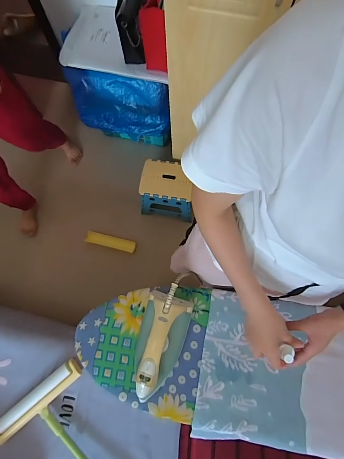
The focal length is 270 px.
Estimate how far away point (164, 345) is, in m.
0.545
